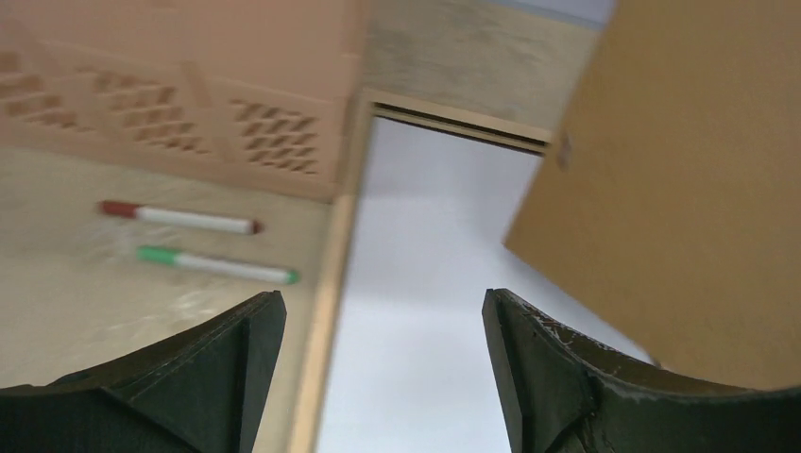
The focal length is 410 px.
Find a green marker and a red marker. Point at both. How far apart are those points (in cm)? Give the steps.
Green marker: pixel (171, 257), depth ≈ 31.9 cm
Red marker: pixel (145, 212), depth ≈ 32.4 cm
Difference in the image plane ≈ 4.3 cm
Depth difference = 32.4 − 31.9 = 0.5 cm
Straight-line distance = √(difference in the image plane² + depth difference²) = √(4.3² + 0.5²) = 4.3 cm
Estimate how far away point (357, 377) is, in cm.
33.0
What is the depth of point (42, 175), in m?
0.325
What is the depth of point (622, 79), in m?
0.244
